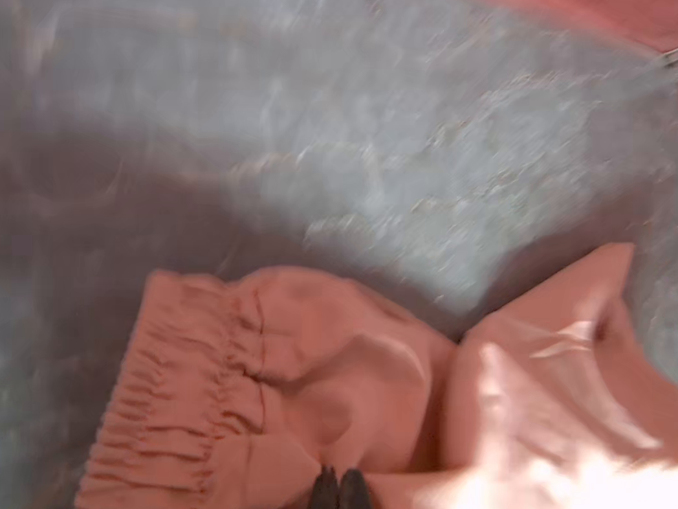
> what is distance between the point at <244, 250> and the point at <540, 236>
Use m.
0.257 meters.
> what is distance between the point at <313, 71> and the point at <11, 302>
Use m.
0.178 meters.
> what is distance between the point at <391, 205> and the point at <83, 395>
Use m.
0.183 meters.
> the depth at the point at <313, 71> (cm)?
24.8 centimeters.
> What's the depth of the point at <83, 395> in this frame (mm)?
169 millimeters.
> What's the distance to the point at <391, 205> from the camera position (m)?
0.270 meters.
